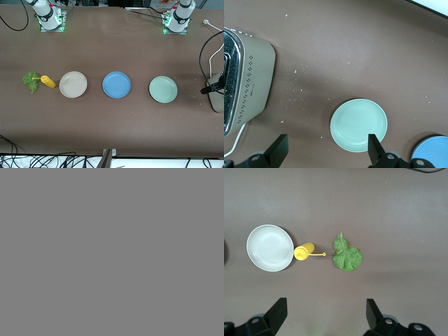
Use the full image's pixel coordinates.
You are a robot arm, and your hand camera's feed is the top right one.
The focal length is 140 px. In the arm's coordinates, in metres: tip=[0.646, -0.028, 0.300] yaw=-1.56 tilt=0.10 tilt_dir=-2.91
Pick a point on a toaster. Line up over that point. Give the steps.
Toaster: pixel (248, 87)
Going straight down, the gripper lands at: (332, 86)
Gap right in the image ≈ -0.194 m
Gap up in the image ≈ 0.032 m
Image right, in the arm's axes = (cos(yaw), sin(yaw)) = (cos(-1.56), sin(-1.56)) = (0.011, -1.000)
Image up, in the arm's axes = (-sin(yaw), cos(yaw)) = (1.000, 0.011)
Move = gap right × image right + gap up × image up = -0.194 × (0.011, -1.000) + 0.032 × (1.000, 0.011) = (0.030, 0.194) m
New position = tip + move = (0.646, -0.028) + (0.030, 0.194) = (0.676, 0.166) m
Length of the move = √(0.030² + 0.194²) = 0.196 m
Lined up already (within 0.02 m)? 0.196 ≥ 0.02, so no
